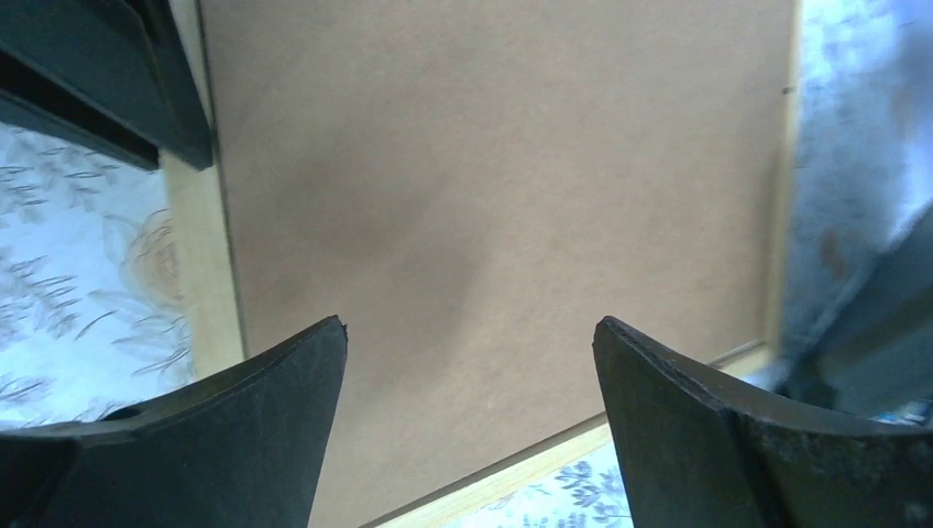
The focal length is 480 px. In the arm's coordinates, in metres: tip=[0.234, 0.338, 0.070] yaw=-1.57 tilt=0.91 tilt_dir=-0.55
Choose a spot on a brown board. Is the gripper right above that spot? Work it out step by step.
Brown board: at (500, 158)
Going straight down, the gripper lands at: (392, 299)
Offset right in the image ≈ 0.055 m
Offset up in the image ≈ 0.059 m
Image right, in the arm's axes = (cos(yaw), sin(yaw)) = (cos(-1.57), sin(-1.57)) = (0.001, -1.000)
Image up, in the arm's axes = (-sin(yaw), cos(yaw)) = (1.000, 0.001)
Move = offset right × image right + offset up × image up = 0.055 × (0.001, -1.000) + 0.059 × (1.000, 0.001) = (0.059, -0.055) m
Goal = tip + move = (0.234, 0.338) + (0.059, -0.055) = (0.293, 0.283) m
Distance to move = √(0.059² + (-0.055)²) = 0.081 m
Lined up (within 0.02 m)? 0.081 ≥ 0.02, so no
